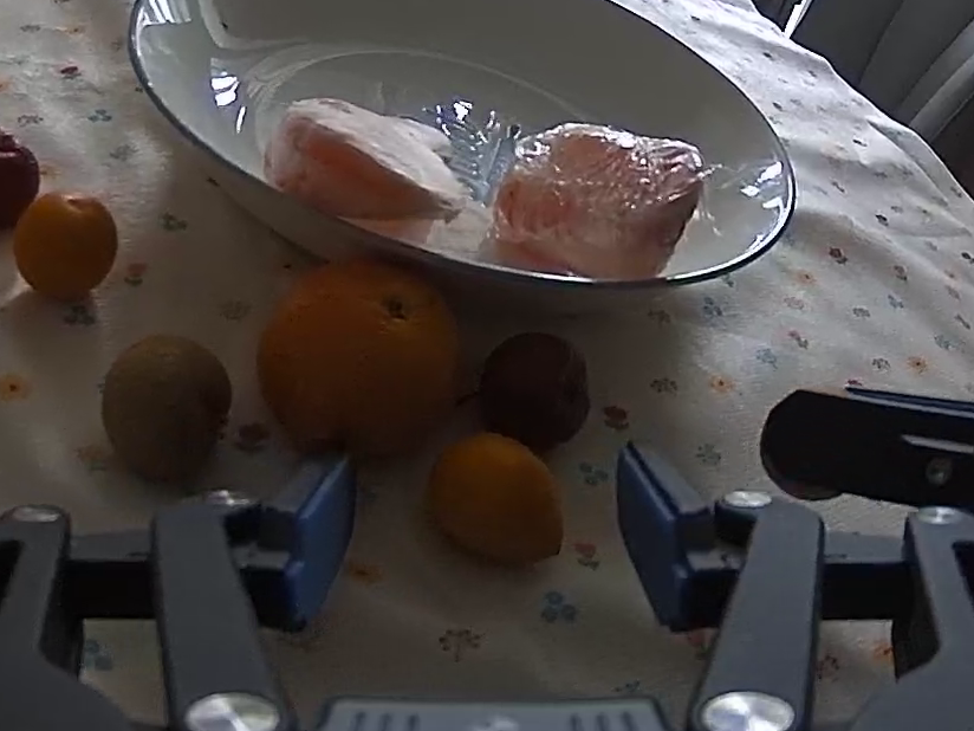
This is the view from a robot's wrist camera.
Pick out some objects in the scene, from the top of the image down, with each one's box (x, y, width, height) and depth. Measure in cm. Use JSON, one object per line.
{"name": "wrapped pink meat", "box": [264, 98, 204, 126], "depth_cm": 17.7}
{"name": "wrapped pink meat", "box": [492, 124, 215, 156], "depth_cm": 20.3}
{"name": "orange", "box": [13, 193, 105, 109], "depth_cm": 18.3}
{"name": "orange", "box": [257, 259, 200, 198], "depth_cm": 16.6}
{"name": "small orange fruit", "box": [426, 433, 138, 132], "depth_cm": 16.4}

